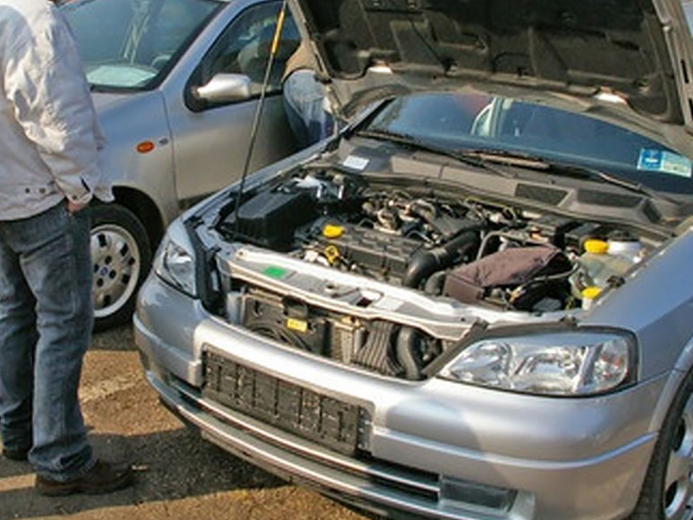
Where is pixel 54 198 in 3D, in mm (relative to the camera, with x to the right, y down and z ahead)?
(-956, -201, 3072)

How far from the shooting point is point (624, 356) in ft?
9.28

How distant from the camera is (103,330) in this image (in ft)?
15.6

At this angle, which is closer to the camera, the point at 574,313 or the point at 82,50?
the point at 574,313

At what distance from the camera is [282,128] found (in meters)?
5.73

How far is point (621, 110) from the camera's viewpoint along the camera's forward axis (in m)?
3.59

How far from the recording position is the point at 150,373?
3539 mm

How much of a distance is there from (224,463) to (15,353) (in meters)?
0.89

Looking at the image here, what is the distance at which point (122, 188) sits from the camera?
4.76 m

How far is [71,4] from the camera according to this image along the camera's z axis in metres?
5.89

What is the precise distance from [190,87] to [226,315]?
2.14 meters

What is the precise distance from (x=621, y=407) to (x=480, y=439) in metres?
0.41

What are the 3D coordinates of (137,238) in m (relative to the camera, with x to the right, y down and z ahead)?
(-1.06, -0.11, 4.81)

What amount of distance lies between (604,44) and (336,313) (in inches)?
54.0

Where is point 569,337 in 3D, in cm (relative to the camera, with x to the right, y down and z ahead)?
(64, 22, 283)

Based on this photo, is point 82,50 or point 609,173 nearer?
point 609,173

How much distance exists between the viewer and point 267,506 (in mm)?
3413

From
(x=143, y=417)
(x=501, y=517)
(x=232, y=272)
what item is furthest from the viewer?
(x=143, y=417)

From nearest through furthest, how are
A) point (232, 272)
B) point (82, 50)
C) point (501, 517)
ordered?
point (501, 517)
point (232, 272)
point (82, 50)

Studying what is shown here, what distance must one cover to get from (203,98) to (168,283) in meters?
1.88

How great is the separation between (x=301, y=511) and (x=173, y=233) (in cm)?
114

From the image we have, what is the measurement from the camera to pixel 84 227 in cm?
323

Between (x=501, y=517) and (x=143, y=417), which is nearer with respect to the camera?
(x=501, y=517)
